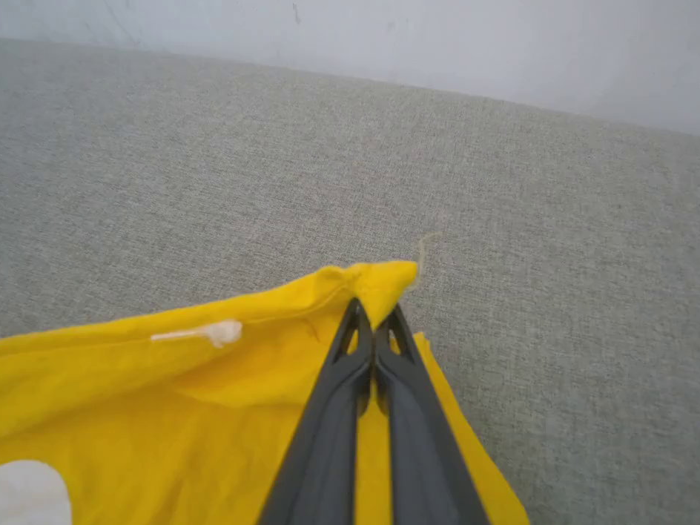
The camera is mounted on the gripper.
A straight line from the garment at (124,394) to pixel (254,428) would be 5.5 centimetres long.
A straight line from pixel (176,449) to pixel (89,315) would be 7.9 centimetres long.
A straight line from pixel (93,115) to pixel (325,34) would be 25.9 centimetres long.
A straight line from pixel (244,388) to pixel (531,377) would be 11.6 centimetres long.
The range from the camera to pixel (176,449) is 13.5 centimetres.
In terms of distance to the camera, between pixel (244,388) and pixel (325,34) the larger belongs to pixel (325,34).
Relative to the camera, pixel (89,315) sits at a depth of 17.1 centimetres.
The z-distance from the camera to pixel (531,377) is 14.9 centimetres.
